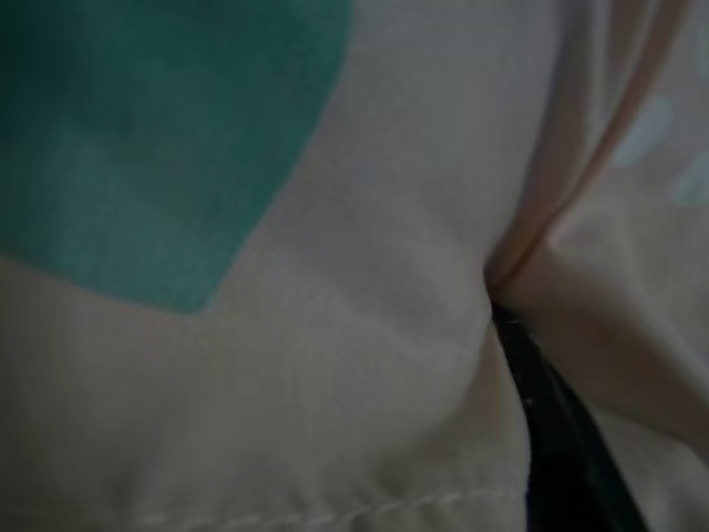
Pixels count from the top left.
Tell me if point [116, 236] is beyond 33 millimetres from the camera.
Yes.
How far away does point [40, 129] sit from the point where this was shot (mm)?
About 54 millimetres.
How far away from the viewer does the cloth at [334, 366] sit (mm)?
The camera is 63 millimetres from the cloth at [334, 366].
